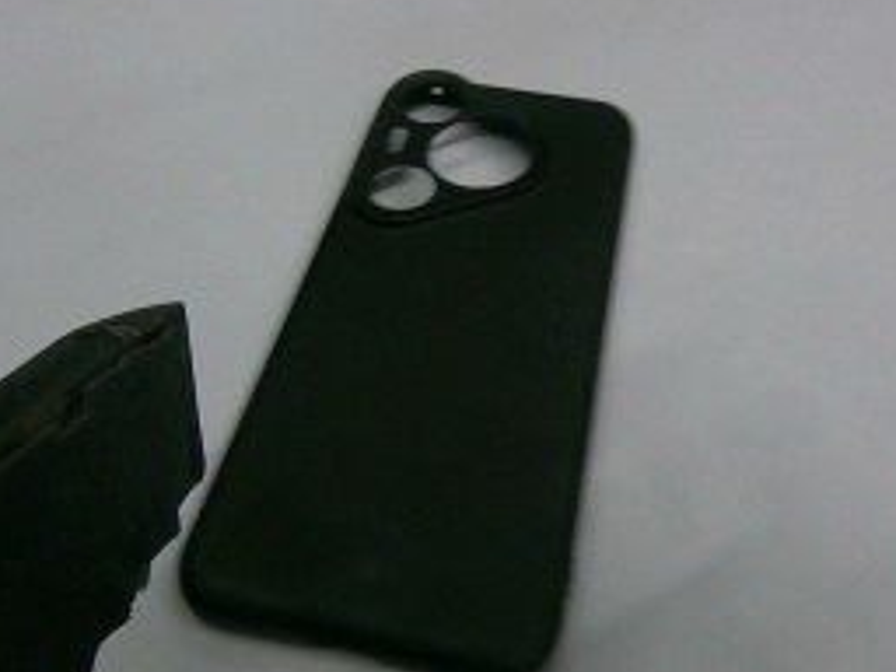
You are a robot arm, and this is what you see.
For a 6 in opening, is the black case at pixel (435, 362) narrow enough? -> Yes.
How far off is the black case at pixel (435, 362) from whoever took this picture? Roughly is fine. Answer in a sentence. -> The black case at pixel (435, 362) sits 18 cm from the camera.
